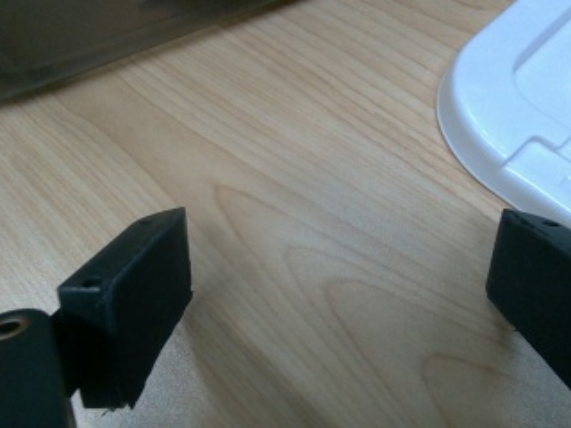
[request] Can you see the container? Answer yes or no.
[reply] yes
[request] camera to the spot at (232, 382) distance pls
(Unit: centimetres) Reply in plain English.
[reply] Roughly 9.4 cm.
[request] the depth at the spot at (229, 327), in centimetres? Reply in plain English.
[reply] Roughly 10.0 cm.
